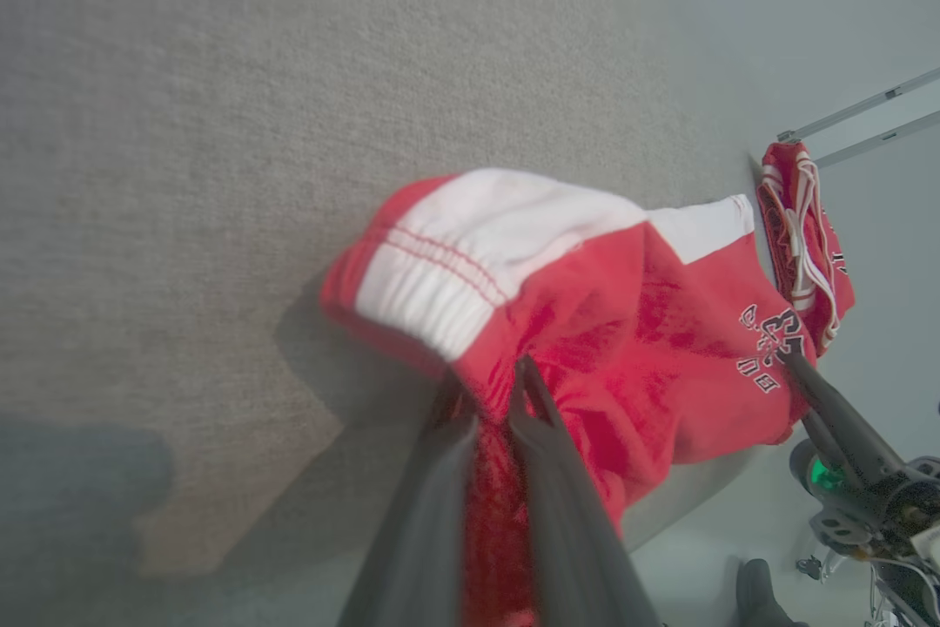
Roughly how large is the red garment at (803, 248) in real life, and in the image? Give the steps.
Actual span ≈ 17.8 cm
Edge pixels: (773, 144), (830, 341)
Span in the image = √((830 − 773)² + (341 − 144)²) = 205 px
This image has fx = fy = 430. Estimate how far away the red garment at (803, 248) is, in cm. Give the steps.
Distance from the camera = focal length × actual span / span in the image = 430 × 17.8 / 205 = 37.3 cm
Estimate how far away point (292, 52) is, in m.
0.120
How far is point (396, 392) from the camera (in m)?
0.130
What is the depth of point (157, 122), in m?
0.096
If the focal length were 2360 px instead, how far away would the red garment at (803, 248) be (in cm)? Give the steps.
Distance from the camera = focal length × actual span / span in the image = 2360 × 17.8 / 205 = 204.9 cm
